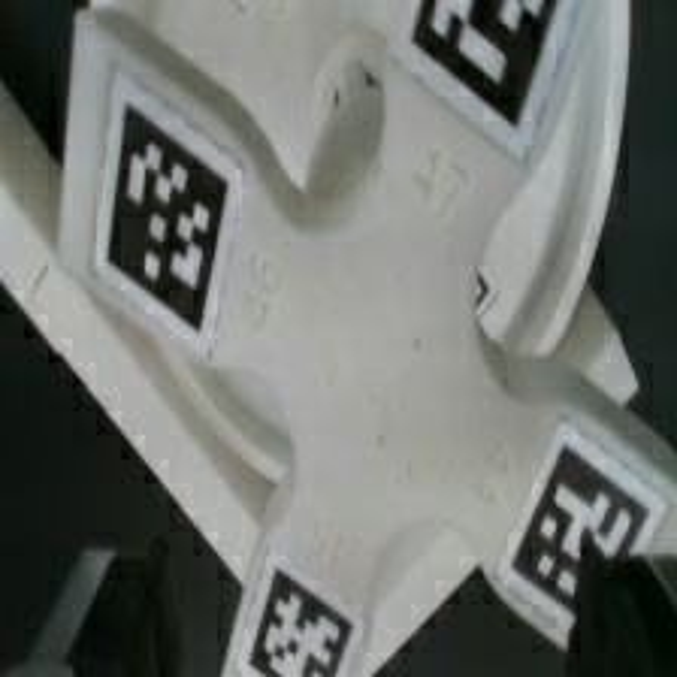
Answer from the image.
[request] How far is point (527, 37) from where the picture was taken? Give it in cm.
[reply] 7.7 cm
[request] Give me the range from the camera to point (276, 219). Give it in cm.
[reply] 8.9 cm
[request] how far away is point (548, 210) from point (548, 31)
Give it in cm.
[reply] 14.1 cm
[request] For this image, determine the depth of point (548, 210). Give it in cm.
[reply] 20.6 cm
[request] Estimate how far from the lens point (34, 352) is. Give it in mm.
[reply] 223 mm
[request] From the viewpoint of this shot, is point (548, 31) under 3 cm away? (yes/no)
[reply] no
